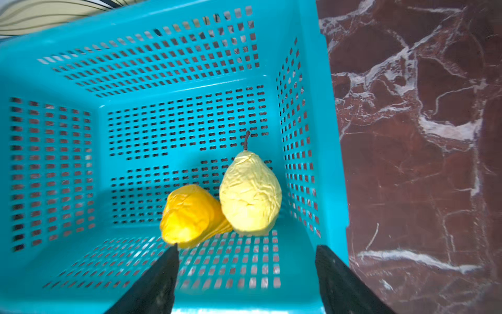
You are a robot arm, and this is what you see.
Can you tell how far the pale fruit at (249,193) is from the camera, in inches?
I'd estimate 7.1 inches.
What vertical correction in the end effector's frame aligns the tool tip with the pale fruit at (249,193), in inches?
Shift 1.0 inches down.
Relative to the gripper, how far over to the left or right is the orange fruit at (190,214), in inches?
Looks like 2.4 inches left.
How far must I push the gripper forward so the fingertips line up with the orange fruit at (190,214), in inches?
3.1 inches in the pointing direction.
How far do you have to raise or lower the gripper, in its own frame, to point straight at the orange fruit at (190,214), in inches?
Shift 2.0 inches down.
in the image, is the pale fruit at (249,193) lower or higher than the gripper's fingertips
In the image, the pale fruit at (249,193) appears higher than the gripper's fingertips.
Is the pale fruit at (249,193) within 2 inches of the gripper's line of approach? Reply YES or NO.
YES
